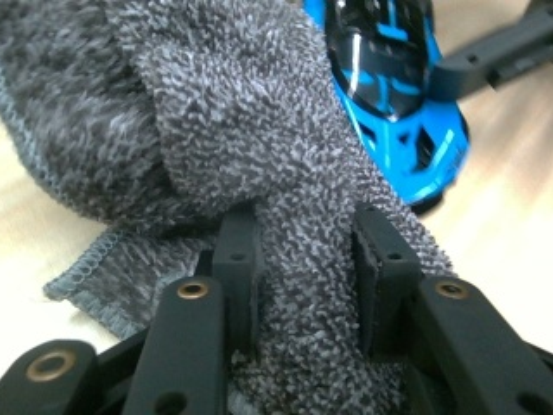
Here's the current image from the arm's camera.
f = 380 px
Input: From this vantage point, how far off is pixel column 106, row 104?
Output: 7.8 cm
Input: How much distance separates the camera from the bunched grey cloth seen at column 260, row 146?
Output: 8.0 cm
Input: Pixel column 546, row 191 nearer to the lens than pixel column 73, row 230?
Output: nope
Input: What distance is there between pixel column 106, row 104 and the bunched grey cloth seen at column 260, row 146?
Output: 3.4 cm
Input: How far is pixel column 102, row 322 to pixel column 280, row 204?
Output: 5.1 cm
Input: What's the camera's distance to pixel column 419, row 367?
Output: 6.9 cm
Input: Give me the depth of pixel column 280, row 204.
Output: 8.2 cm
